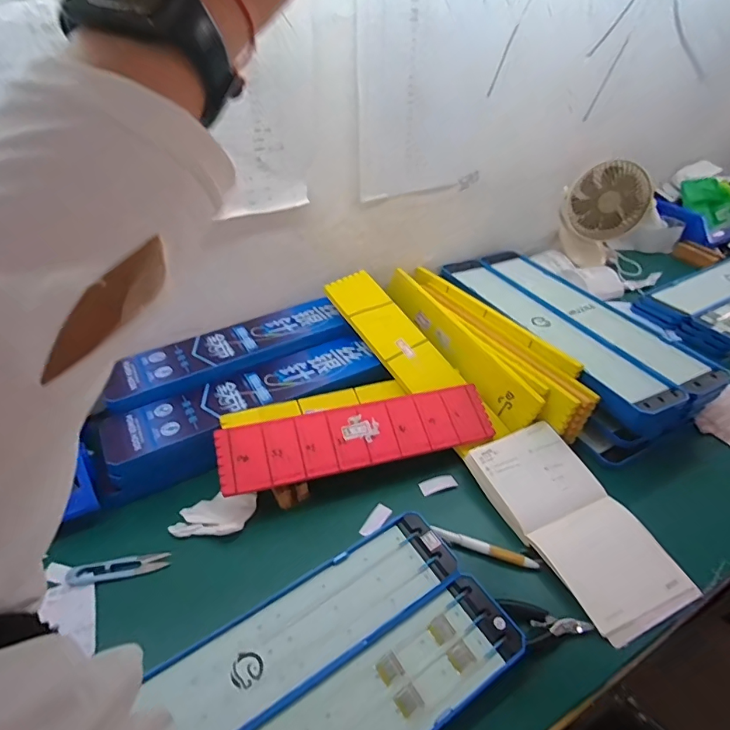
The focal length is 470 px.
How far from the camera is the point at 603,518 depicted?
21.40 inches

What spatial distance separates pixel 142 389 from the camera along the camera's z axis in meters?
0.604

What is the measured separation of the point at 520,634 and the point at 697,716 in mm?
685

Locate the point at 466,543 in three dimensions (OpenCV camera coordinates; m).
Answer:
(0.114, 0.200, 0.523)

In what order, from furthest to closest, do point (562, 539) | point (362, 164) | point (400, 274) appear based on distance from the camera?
point (400, 274), point (362, 164), point (562, 539)

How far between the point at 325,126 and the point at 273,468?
464 mm

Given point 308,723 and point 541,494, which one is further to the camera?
point 541,494

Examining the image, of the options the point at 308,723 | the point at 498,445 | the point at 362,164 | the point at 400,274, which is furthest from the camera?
the point at 400,274

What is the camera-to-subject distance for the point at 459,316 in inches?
29.28

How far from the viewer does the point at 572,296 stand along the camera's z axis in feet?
2.675

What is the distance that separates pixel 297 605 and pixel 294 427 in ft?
0.655

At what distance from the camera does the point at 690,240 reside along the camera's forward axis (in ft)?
3.536

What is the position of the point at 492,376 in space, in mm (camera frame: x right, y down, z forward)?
(183, 16, 671)

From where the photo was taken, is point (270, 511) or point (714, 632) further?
point (714, 632)

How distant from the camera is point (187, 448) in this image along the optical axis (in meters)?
0.569

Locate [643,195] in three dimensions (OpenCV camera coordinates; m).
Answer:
(0.547, -0.333, 0.919)

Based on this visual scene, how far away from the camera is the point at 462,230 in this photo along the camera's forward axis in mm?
882

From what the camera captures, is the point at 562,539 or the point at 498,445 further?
the point at 498,445

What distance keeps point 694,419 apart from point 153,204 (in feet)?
2.533

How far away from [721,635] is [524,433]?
0.610 meters

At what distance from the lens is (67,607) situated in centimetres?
47.4

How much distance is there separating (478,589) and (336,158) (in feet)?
1.919

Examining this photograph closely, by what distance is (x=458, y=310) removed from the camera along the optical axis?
0.758 m
